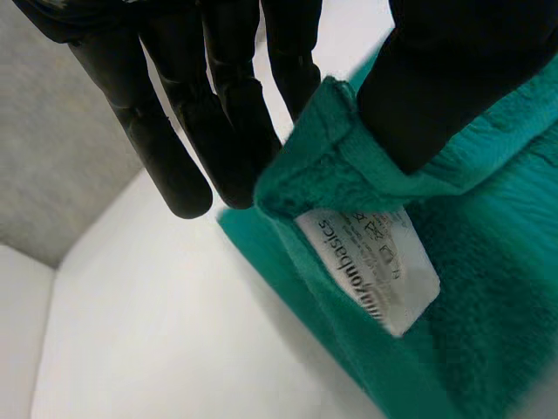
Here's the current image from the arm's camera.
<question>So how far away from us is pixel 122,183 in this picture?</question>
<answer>approximately 63.1 centimeters</answer>
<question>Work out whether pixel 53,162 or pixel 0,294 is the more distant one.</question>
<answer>pixel 53,162</answer>
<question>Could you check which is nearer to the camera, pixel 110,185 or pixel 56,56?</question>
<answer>pixel 56,56</answer>
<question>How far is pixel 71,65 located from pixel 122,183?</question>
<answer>approximately 20.7 centimeters</answer>
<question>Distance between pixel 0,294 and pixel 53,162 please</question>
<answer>approximately 22.1 centimeters</answer>
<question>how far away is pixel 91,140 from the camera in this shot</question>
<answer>approximately 58.3 centimeters</answer>
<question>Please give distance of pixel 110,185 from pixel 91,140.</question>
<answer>approximately 8.6 centimeters</answer>
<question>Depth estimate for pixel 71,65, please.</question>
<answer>approximately 53.4 centimeters</answer>
